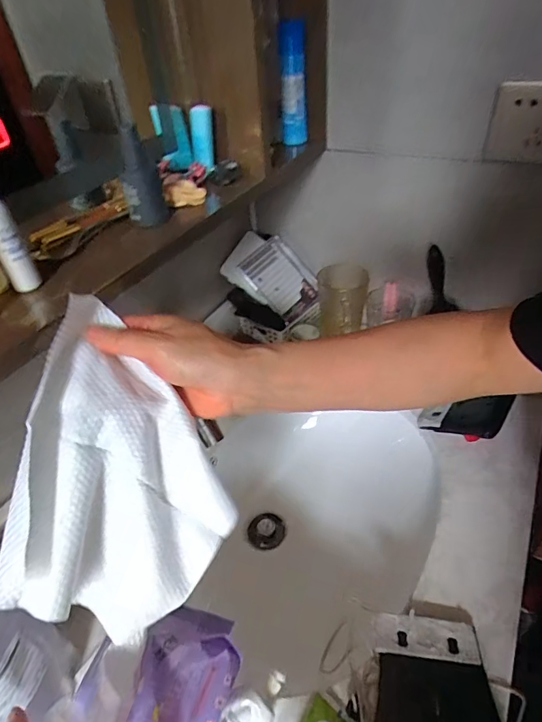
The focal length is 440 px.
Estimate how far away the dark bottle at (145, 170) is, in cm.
45.1
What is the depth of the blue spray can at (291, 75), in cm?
59.1
